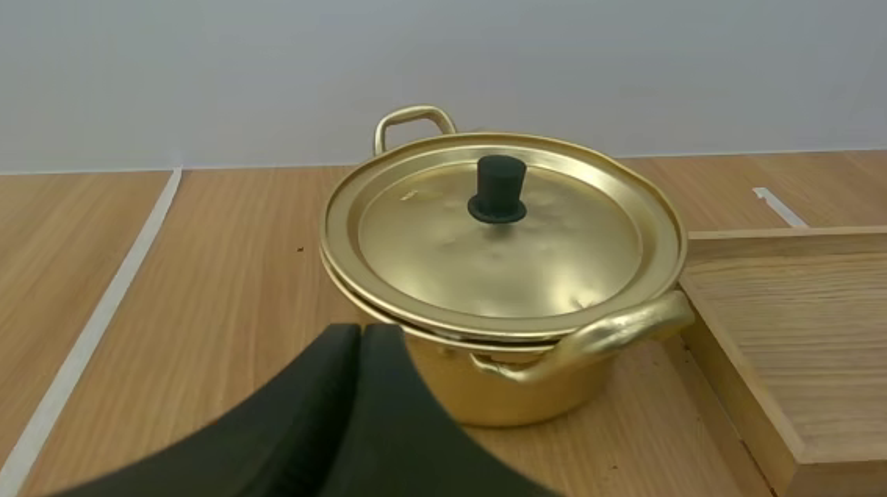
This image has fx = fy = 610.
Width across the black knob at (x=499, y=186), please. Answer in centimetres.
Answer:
2.1cm
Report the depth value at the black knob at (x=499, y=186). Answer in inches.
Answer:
10.8in
